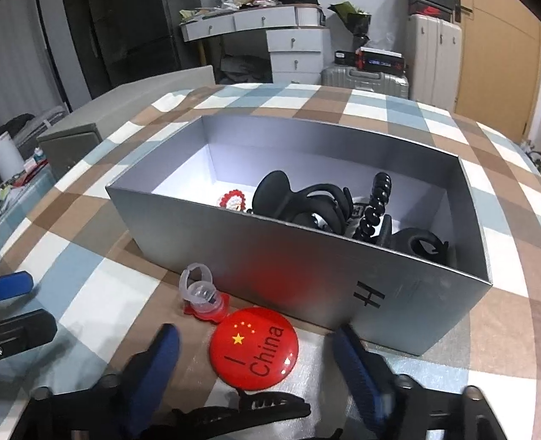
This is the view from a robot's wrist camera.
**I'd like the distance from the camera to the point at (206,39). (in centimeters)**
165.2 cm

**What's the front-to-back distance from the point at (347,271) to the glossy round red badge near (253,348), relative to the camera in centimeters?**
2.2 cm

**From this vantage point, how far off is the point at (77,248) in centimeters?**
18.3 cm

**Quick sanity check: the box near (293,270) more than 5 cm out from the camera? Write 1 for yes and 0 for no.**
1

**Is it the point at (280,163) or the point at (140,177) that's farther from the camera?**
the point at (280,163)

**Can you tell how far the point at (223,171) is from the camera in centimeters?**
21.0 cm

